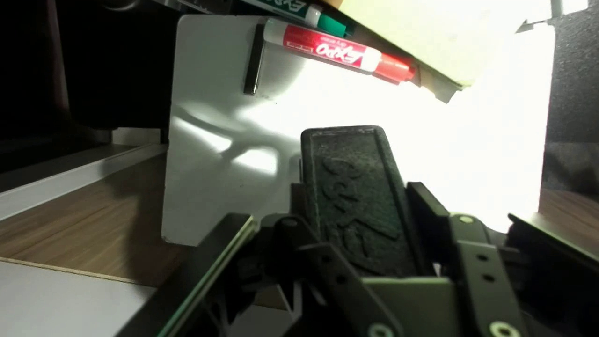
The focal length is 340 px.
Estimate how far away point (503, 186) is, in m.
0.272
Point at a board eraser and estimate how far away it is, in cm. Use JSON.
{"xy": [353, 172], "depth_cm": 16.5}
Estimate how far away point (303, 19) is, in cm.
29.0
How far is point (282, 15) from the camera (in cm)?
29.7
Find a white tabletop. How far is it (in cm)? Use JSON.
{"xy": [206, 196], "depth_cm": 30.0}
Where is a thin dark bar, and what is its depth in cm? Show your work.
Location: (254, 61)
Opposite edges: (248, 94), (262, 24)
Size in the image = sqrt((262 - 248)^2 + (94 - 24)^2) = 71 px
Physical size ≈ 6.2 cm
Depth = focal length * physical size / size in the image = 340 * 6.2 / 71 = 29.7 cm
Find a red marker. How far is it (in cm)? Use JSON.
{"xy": [323, 47], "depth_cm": 27.9}
